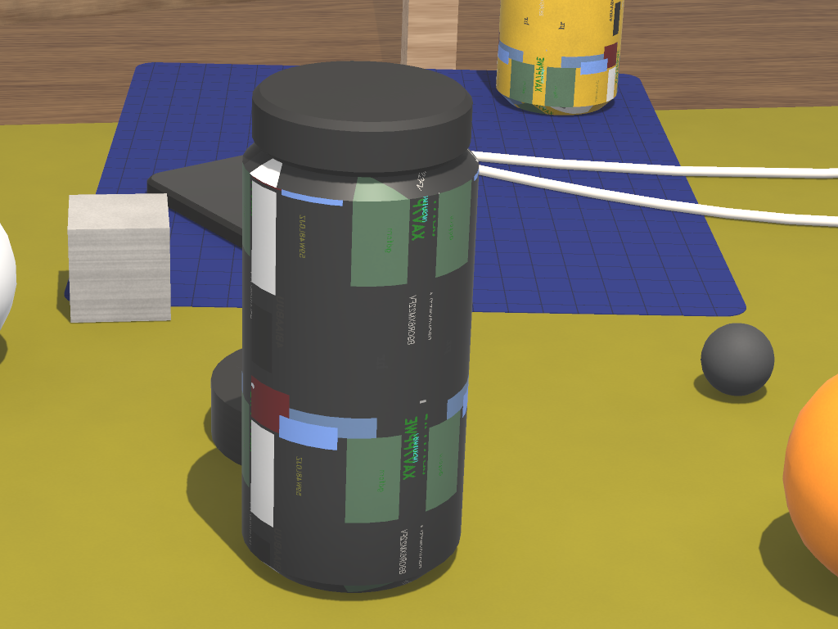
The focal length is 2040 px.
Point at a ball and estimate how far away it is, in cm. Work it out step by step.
Location: (737, 359)
Endpoints: (711, 333), (763, 384)
Size in pixels = sqrt((763 - 711)**2 + (384 - 333)**2) = 73 px
Actual size ~ 2.5 cm
Depth = focal length * actual size / size in pixels = 2040 * 2.5 / 73 = 69.9 cm
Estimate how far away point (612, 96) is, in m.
1.002
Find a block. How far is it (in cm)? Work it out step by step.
Location: (119, 257)
Endpoints: (118, 194), (120, 321)
Size in pixels = sqrt((120 - 118)**2 + (321 - 194)**2) = 127 px
Actual size ~ 5.0 cm
Depth = focal length * actual size / size in pixels = 2040 * 5.0 / 127 = 80.3 cm
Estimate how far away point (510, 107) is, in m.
1.004
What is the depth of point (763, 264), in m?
0.823
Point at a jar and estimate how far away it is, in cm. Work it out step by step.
Location: (356, 322)
Endpoints: (359, 592), (361, 61)
Size in pixels = sqrt((361 - 359)**2 + (592 - 61)**2) = 531 px
Actual size ~ 14.9 cm
Depth = focal length * actual size / size in pixels = 2040 * 14.9 / 531 = 57.2 cm
